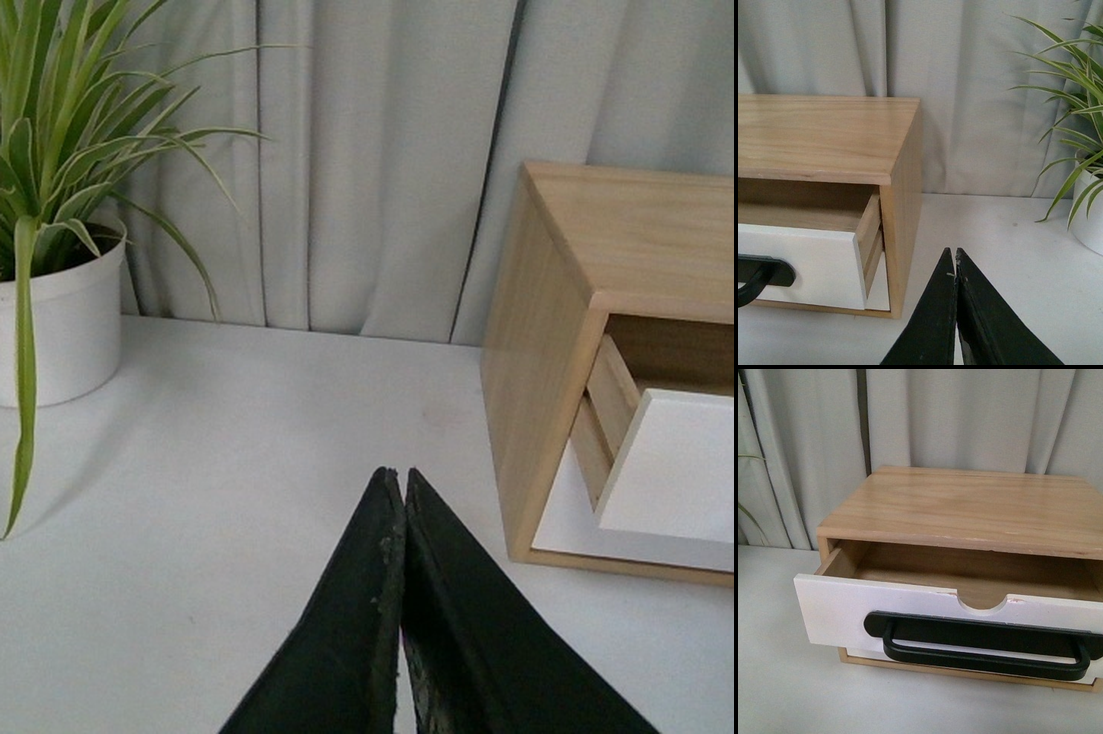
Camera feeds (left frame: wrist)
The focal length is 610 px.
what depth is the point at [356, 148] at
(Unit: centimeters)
Roughly 57.3 centimeters from the viewpoint.
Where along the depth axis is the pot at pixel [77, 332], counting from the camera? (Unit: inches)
Maybe 19.7 inches.
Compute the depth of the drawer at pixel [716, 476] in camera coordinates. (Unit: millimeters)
Around 273 millimeters.
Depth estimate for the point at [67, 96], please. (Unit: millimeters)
I'd say 423 millimeters.
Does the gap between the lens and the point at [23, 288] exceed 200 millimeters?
yes
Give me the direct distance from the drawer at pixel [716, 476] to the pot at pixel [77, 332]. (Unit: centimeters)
Approximately 46.5 centimeters.
